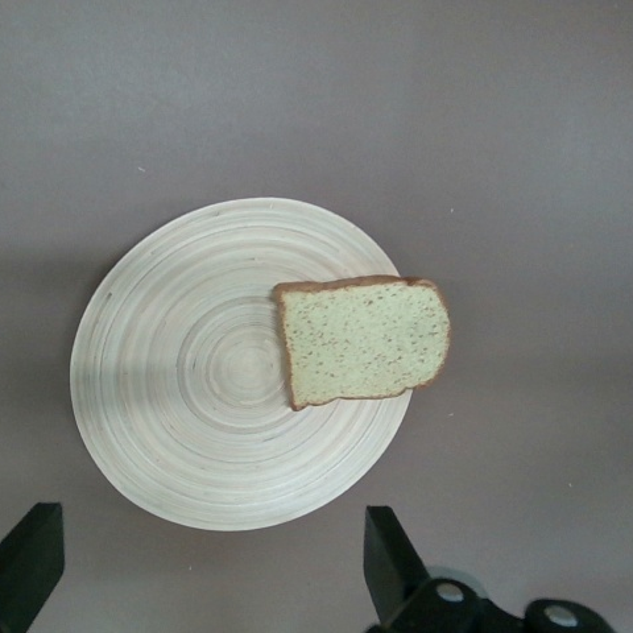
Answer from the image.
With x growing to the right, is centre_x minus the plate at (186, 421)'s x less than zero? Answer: no
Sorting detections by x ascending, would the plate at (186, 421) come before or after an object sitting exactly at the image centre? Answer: before
